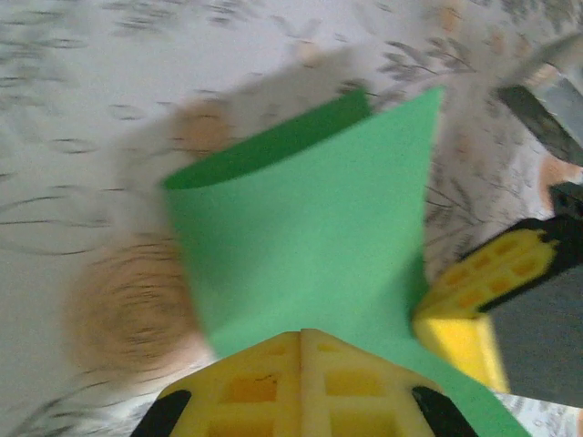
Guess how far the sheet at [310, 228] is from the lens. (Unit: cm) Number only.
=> 12.1
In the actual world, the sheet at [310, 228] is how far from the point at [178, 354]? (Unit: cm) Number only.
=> 5.6
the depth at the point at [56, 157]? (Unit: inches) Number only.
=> 3.3
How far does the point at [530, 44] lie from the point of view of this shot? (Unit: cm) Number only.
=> 21.6
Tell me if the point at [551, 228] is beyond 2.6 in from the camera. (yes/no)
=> yes
